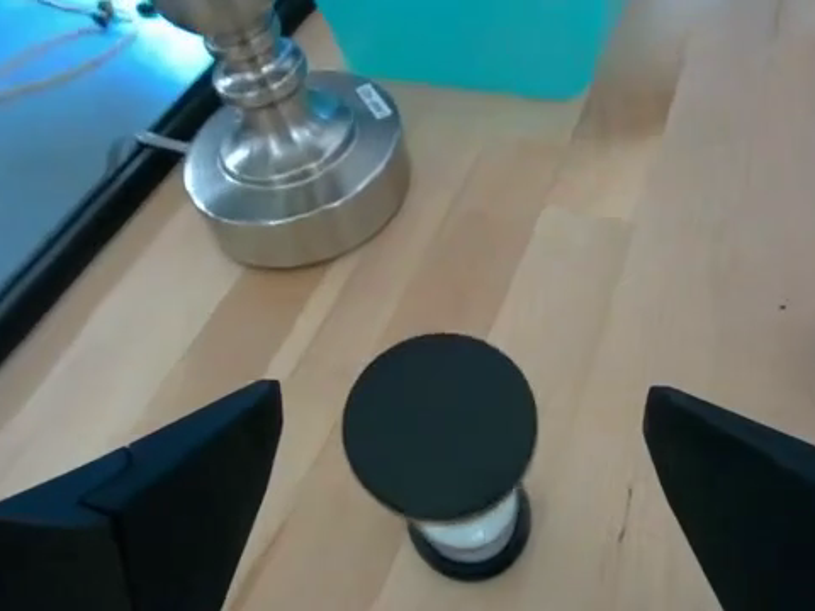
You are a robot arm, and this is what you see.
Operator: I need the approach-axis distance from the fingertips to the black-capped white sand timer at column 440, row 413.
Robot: 2 cm
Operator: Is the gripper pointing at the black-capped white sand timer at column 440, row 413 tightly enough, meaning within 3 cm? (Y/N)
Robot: Y
